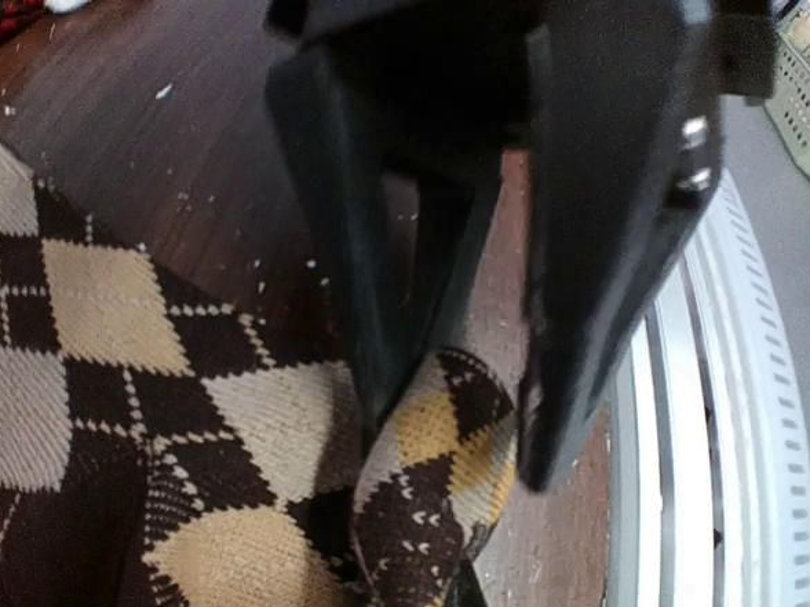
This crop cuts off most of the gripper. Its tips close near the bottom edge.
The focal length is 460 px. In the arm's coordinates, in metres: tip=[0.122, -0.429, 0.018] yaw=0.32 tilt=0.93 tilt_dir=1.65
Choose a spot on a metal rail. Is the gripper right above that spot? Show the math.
Metal rail: at (701, 454)
Where the gripper would land: (415, 579)
Offset right in the image ≈ 0.118 m
Offset up in the image ≈ 0.034 m
Image right, in the arm's axes = (cos(yaw), sin(yaw)) = (cos(0.32), sin(0.32)) = (0.949, 0.315)
Image up, in the arm's axes = (-sin(yaw), cos(yaw)) = (-0.315, 0.949)
Move = offset right × image right + offset up × image up = 0.118 × (0.949, 0.315) + 0.034 × (-0.315, 0.949) = (0.101, 0.069) m
Goal = tip + move = (0.122, -0.429) + (0.101, 0.069) = (0.223, -0.360) m
Length of the move = √(0.101² + 0.069²) = 0.122 m
Lined up (within 0.02 m)? 0.122 ≥ 0.02, so no
